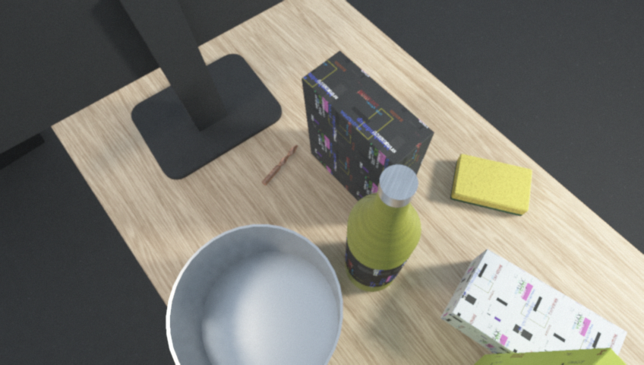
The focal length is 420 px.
How far away from the viewer does the box at pixel 523,312 sit?
Answer: Approx. 506 mm.
What's the extra depth of the sponge at pixel 491,185 beyond the monitor at pixel 112,54?
Answer: Approx. 106 mm.
What is the depth value of the spot at pixel 203,148?
Answer: Approx. 676 mm.
I'd like the distance from the camera to the spot at pixel 422,136.
Answer: Approx. 459 mm.
From the camera's point of view, which is nearer: the spot at pixel 73,48 or the spot at pixel 539,122?
Answer: The spot at pixel 73,48.
